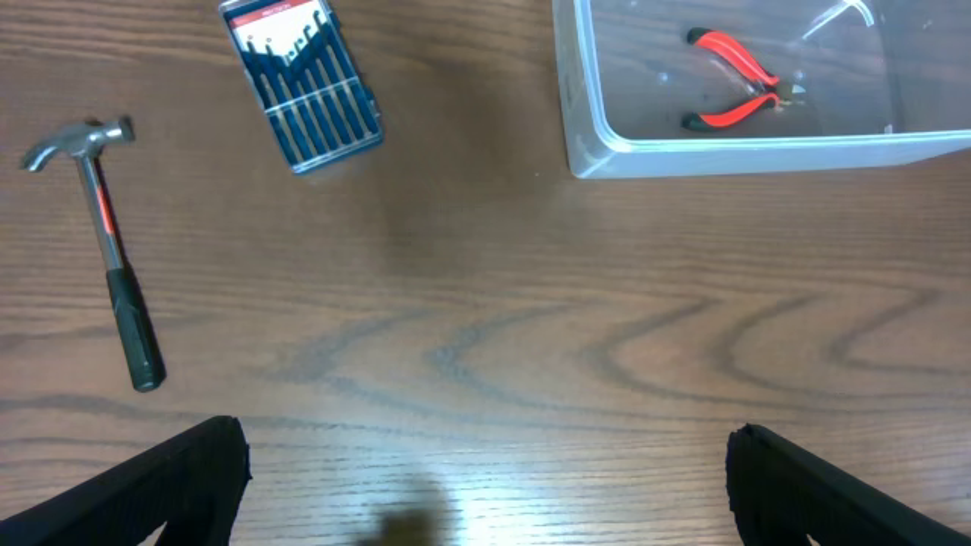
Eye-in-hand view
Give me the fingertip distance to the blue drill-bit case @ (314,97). The gap between the jaw tips and the blue drill-bit case @ (314,97) is about 31.9 cm.
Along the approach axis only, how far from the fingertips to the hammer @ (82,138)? In the pointing direction, the distance still to close between the jaws and the hammer @ (82,138) is 26.3 cm.
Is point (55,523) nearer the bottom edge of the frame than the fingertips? Yes.
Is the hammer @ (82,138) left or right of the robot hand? To bring the tool in line with the hammer @ (82,138), nudge it left.
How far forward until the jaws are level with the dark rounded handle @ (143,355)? The remaining forward travel before the fingers are even with the dark rounded handle @ (143,355) is 18.8 cm.
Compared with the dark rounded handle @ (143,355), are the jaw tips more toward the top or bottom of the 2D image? The jaw tips are nearer the bottom of the 2D image than the dark rounded handle @ (143,355).
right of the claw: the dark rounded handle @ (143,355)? no
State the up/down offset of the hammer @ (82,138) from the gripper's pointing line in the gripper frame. In the wrist camera image, the vertical offset of the hammer @ (82,138) from the gripper's pointing line is 0.9 cm up.
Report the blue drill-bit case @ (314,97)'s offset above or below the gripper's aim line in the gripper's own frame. The up/down move of the end effector in its own frame that lines it up with the blue drill-bit case @ (314,97) is 3.1 cm up.
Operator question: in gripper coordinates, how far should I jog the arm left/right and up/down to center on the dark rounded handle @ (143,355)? In the gripper's frame, pointing the fingers straight at the dark rounded handle @ (143,355) calls for a shift of 22.3 cm left and 11.4 cm down.
